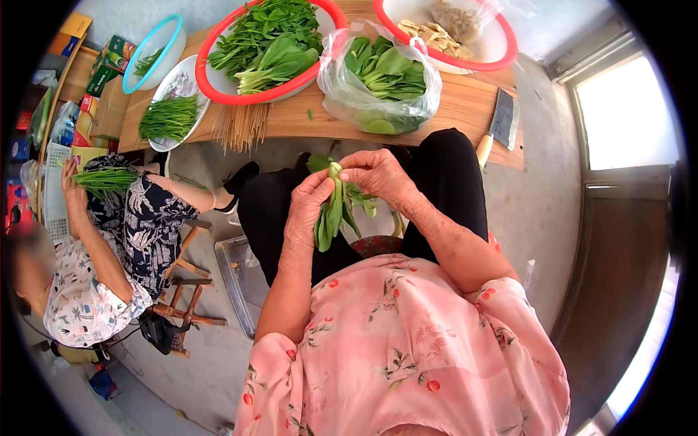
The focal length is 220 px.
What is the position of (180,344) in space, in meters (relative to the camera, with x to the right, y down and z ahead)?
(-0.626, 0.487, 0.575)

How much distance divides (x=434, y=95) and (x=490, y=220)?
65.9cm

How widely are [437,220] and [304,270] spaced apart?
212mm

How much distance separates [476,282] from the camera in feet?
0.872

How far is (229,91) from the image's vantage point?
16.90 inches

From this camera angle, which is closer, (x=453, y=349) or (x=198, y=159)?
(x=453, y=349)

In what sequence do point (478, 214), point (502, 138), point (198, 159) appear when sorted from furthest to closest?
point (198, 159)
point (502, 138)
point (478, 214)

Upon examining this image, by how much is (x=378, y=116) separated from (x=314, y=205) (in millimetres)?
207

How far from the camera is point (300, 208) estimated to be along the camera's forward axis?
33.1 cm

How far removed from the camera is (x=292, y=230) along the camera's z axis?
0.330 m

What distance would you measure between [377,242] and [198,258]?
848 mm

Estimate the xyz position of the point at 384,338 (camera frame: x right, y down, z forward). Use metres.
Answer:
(0.048, 0.145, 0.235)

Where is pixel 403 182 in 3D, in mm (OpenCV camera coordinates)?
(79, -47, 290)

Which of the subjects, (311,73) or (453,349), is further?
(311,73)

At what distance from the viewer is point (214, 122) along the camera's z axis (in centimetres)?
51.8

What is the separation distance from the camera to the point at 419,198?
0.948ft

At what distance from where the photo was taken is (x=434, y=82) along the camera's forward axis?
293 mm

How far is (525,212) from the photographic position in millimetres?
689

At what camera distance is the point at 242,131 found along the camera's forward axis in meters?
0.487

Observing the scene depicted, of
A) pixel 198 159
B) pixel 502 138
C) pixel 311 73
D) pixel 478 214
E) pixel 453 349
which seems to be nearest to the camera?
pixel 453 349

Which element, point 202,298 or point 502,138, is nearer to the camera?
point 502,138

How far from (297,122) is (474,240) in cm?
44.8

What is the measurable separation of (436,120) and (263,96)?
15.01 inches
